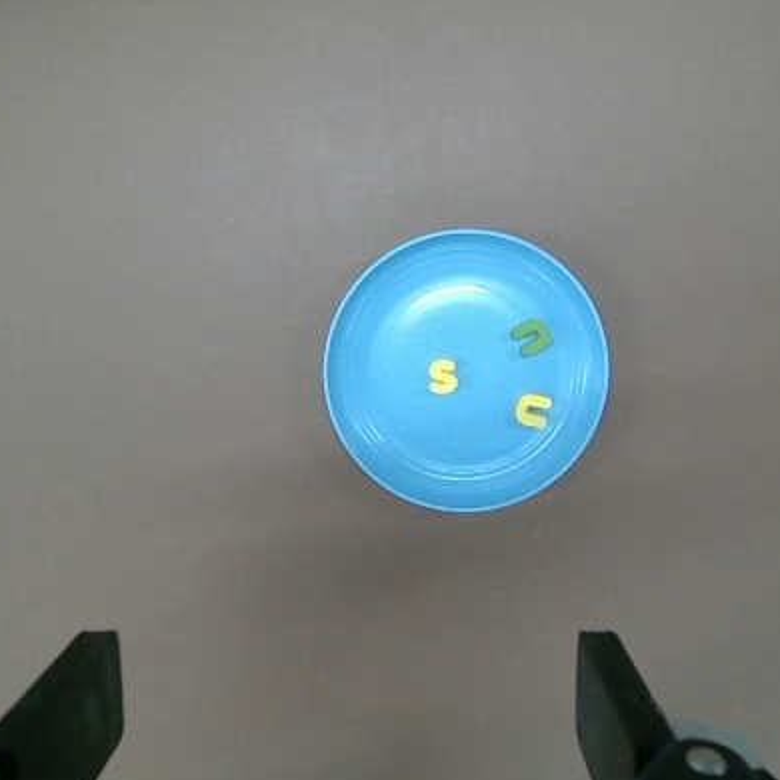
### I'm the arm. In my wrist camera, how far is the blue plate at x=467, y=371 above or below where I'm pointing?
Up: 1.6 cm.

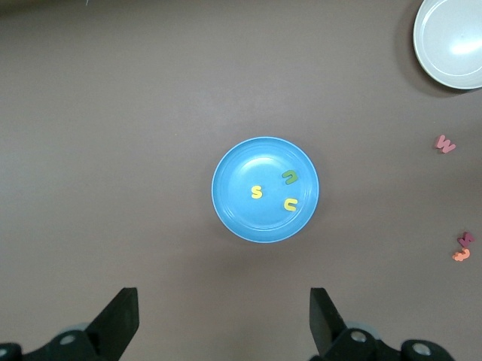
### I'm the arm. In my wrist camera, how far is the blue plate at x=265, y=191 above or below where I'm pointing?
Up: 1.4 cm.

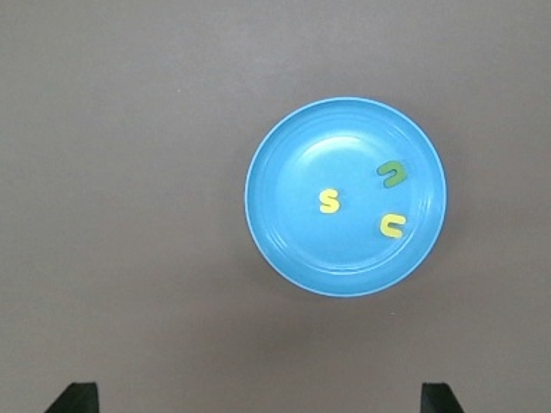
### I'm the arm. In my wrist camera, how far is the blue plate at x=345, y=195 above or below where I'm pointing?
Up: 2.1 cm.

